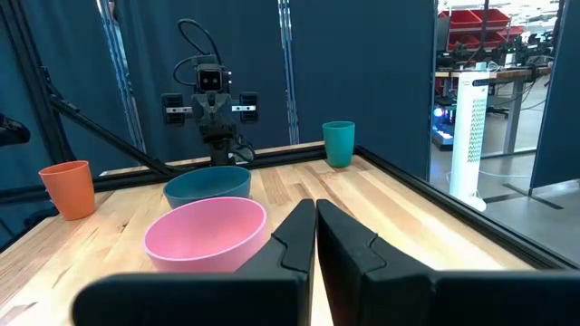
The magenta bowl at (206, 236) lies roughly 32.5cm from the fingertips.
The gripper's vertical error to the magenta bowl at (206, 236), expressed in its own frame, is 17.7cm down.
